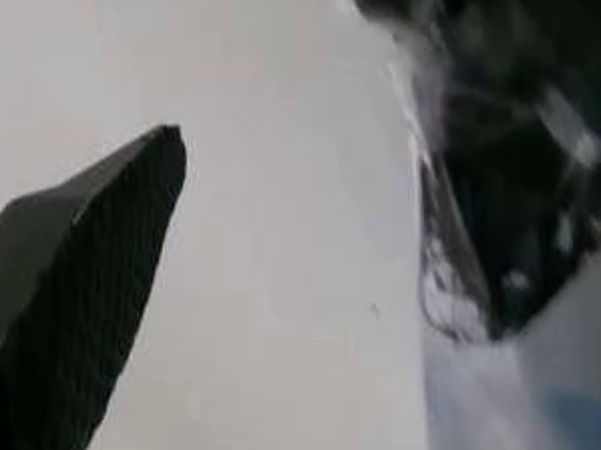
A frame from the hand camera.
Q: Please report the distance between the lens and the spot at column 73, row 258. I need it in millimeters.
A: The camera is 90 millimeters from the spot at column 73, row 258.
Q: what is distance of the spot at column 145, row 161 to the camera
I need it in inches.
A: Its depth is about 4.3 inches.
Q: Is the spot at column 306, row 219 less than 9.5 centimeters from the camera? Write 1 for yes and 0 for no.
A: 0
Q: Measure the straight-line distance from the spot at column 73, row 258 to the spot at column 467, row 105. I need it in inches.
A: Roughly 2.6 inches.
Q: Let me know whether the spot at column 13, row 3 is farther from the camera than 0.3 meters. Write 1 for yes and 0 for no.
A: 0
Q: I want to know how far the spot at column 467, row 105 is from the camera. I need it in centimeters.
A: About 11.2 centimeters.
